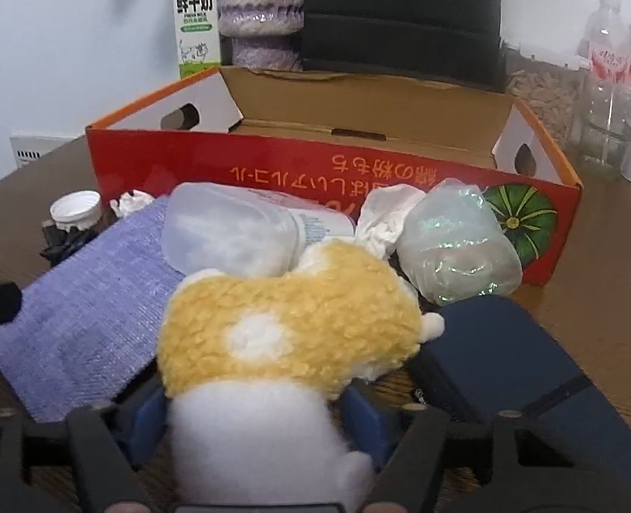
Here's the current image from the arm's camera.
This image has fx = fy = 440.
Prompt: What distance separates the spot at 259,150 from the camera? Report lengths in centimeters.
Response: 25.2 cm.

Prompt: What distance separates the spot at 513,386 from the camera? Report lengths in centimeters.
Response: 15.6 cm.

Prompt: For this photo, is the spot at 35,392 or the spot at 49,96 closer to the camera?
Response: The spot at 35,392.

